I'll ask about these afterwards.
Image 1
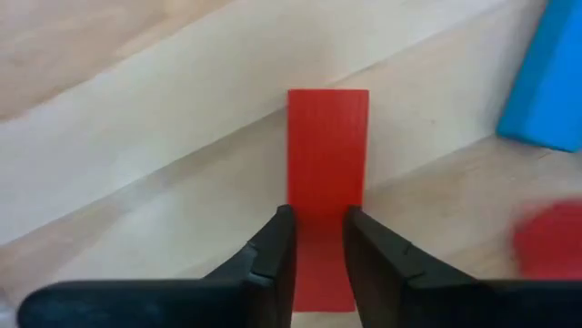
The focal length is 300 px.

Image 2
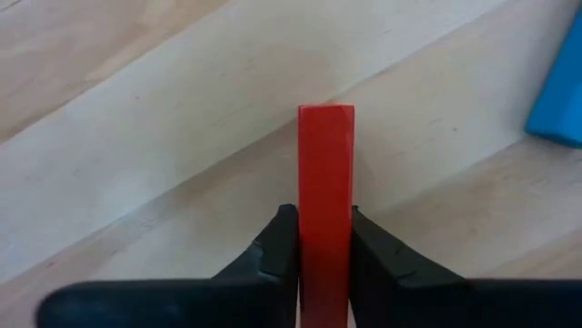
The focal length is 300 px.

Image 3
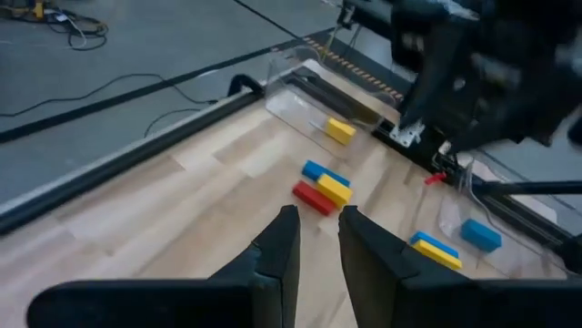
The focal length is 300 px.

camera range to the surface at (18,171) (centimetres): 126.8
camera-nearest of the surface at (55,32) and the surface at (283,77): surface at (283,77)
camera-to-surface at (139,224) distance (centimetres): 39.2
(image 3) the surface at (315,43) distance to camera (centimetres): 322.2
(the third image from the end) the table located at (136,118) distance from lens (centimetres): 12.0
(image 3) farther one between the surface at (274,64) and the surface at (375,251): surface at (274,64)
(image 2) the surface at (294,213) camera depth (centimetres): 9.7
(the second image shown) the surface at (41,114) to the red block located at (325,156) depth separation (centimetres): 2.5
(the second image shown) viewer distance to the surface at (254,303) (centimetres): 3.6
